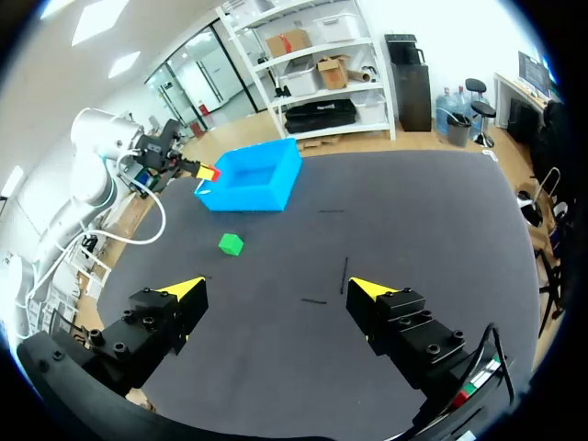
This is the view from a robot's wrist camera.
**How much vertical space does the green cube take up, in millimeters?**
28 mm

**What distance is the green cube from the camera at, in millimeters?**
348 mm

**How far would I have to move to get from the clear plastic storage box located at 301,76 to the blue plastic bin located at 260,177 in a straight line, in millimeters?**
1317 mm

